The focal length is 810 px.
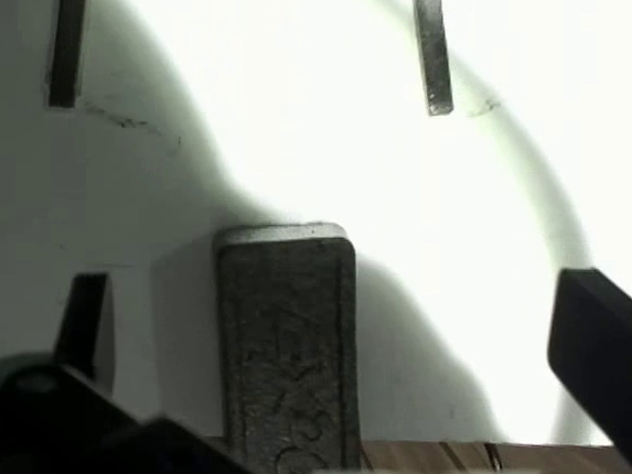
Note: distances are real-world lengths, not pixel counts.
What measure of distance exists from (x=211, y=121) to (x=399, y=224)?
0.274ft

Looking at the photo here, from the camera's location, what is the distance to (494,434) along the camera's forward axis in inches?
13.40

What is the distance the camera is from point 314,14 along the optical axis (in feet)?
1.01

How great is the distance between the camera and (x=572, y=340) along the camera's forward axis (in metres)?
0.16

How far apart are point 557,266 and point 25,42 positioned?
8.80 inches

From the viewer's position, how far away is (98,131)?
0.30m

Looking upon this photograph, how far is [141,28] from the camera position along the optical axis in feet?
0.99

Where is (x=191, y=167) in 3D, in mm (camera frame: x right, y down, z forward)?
(-49, -27, 311)

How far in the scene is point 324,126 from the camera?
0.32m

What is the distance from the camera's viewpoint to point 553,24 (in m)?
0.32

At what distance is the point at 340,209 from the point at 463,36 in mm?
80

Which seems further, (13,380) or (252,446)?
(252,446)

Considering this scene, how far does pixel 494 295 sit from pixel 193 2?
6.43 inches

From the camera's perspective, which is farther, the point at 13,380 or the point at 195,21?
the point at 195,21

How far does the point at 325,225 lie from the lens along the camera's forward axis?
31.7 centimetres

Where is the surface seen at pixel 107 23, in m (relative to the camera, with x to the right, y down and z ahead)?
(-0.079, -0.082, 0.299)

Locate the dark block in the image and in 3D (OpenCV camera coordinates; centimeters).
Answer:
(287,353), at (-1.1, 4.3, 30.3)

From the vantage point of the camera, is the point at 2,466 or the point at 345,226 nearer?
the point at 2,466
